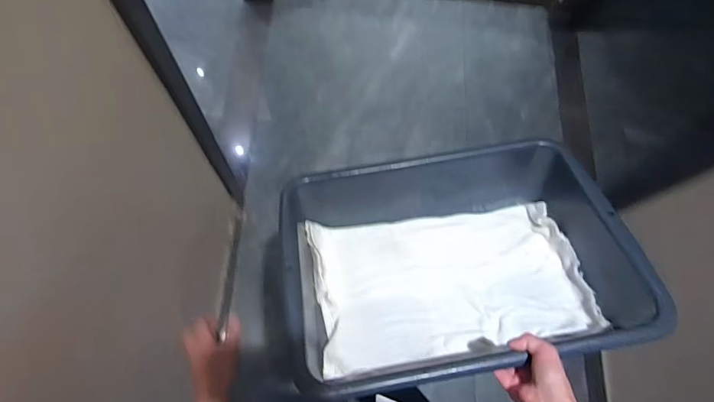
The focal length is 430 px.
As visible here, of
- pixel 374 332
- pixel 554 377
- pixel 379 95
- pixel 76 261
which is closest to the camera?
pixel 554 377

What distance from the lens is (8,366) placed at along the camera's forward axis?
52.8 cm

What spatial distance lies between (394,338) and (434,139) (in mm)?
1088

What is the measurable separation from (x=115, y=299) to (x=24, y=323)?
0.147 metres

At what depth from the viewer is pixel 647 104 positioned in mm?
1608

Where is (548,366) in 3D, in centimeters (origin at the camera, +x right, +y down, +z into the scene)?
(22.4, 19.3, 49.9)

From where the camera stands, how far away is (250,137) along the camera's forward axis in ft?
5.279

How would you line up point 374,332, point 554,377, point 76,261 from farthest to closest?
point 374,332 > point 76,261 > point 554,377

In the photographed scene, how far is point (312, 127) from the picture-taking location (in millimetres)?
1577

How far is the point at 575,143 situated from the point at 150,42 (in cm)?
159.0

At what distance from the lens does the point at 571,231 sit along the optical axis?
0.741 m

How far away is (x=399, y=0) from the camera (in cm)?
180.9

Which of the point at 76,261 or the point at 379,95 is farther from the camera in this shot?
the point at 379,95

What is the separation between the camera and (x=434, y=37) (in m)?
1.787

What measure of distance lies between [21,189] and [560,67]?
6.227 feet

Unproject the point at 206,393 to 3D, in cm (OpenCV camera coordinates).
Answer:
(-18.3, 23.6, 52.2)

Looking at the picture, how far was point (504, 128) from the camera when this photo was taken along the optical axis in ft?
5.556

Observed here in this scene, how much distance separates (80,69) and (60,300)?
0.319 meters

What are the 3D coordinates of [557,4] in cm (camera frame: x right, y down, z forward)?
(84.0, -82.4, 179.0)

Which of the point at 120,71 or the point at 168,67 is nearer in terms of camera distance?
the point at 120,71

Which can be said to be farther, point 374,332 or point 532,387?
point 374,332

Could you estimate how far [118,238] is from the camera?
69.2 centimetres

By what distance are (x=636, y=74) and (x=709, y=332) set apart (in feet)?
3.745
